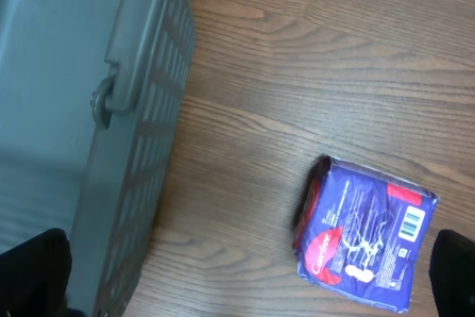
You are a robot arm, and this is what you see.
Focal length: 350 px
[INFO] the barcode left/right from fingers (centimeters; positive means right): 17.2
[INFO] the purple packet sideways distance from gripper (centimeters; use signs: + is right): 12.4
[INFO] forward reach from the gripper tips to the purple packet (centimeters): 20.3
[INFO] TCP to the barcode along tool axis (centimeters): 20.2
